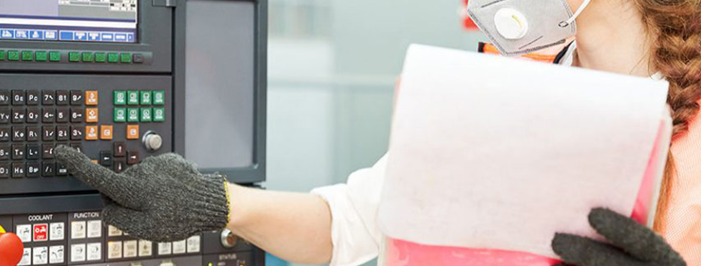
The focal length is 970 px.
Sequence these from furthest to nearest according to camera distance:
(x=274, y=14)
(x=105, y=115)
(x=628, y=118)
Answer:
(x=274, y=14) > (x=105, y=115) > (x=628, y=118)

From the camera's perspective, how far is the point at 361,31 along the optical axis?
4.19 m

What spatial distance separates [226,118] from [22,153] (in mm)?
254

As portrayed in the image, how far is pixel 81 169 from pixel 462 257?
1.46 ft

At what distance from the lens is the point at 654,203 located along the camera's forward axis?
0.95m

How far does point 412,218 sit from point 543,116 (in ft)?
0.57

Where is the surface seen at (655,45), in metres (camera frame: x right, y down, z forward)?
(0.41, -0.12, 1.27)

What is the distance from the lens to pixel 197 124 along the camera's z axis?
4.07ft

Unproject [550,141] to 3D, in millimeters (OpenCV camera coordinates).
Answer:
(183, 8, 877)

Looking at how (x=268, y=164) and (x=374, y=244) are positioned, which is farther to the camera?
(x=268, y=164)

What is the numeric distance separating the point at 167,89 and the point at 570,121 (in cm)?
55

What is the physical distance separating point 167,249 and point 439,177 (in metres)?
0.45

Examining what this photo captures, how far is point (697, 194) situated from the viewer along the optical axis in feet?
3.76

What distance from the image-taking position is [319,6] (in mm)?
4078

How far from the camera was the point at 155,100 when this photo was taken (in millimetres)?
1198

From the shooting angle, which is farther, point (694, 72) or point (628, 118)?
point (694, 72)

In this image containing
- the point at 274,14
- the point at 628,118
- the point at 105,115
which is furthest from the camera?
the point at 274,14

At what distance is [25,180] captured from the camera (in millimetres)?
1138

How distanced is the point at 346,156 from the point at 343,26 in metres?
0.57

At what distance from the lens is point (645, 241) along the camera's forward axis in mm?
928

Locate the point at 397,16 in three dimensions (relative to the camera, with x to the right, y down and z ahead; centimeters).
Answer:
(21, -52, 426)

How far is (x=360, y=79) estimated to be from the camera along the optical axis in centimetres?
421
